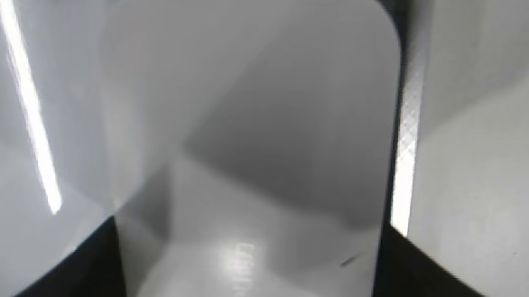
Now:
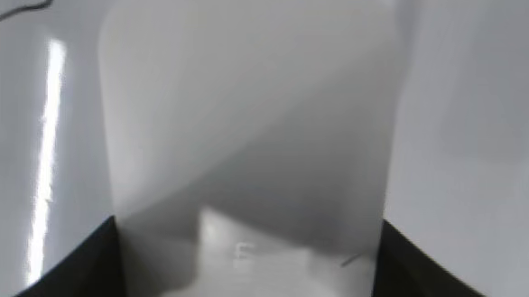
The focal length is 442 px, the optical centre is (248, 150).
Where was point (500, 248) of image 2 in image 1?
out of view
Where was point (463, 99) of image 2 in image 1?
out of view
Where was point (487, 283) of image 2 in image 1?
out of view
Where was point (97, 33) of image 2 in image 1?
out of view
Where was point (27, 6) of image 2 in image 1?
out of view
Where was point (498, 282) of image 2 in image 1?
out of view
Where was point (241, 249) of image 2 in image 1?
moved
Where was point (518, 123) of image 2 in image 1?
out of view
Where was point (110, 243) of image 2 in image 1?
on the gripper
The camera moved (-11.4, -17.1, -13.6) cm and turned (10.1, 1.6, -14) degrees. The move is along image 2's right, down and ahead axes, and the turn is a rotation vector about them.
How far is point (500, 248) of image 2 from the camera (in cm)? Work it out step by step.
Match in image 1: out of view, so can't triangulate
Estimated depth ≈ 21.9 cm
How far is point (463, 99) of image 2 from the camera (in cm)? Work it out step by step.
Match in image 1: out of view, so can't triangulate
Estimated depth ≈ 20.7 cm
